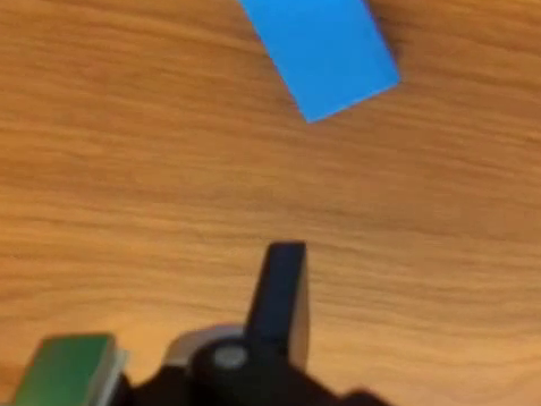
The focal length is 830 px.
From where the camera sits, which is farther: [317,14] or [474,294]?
[474,294]

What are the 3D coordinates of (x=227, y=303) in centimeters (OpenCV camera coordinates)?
(-1.4, 3.4, 28.7)

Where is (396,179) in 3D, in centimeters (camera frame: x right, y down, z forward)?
(4.0, -0.7, 26.1)

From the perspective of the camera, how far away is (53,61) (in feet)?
0.832

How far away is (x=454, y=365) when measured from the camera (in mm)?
291

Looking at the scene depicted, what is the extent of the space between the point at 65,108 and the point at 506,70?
132 mm

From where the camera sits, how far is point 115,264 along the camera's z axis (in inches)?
11.16

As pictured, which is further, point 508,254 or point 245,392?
point 508,254

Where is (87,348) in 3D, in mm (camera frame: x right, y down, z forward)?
(-24, 19, 117)

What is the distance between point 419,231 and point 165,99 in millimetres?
90

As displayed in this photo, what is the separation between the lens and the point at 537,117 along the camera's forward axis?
0.800 feet

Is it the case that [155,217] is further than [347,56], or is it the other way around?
[155,217]

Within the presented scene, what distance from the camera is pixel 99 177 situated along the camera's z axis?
27.1 centimetres

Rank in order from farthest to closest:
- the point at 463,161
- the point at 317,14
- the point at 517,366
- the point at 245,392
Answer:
the point at 517,366
the point at 463,161
the point at 317,14
the point at 245,392

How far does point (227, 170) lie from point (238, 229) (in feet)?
0.070

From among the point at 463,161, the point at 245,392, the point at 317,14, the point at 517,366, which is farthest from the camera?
the point at 517,366

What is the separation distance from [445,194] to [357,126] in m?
0.036

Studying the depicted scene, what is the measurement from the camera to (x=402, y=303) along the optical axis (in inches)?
11.09

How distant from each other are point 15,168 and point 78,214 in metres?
0.024

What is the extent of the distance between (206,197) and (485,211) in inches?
3.52

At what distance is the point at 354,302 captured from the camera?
284 mm

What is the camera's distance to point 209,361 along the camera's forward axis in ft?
0.377

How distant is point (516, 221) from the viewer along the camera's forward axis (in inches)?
10.28
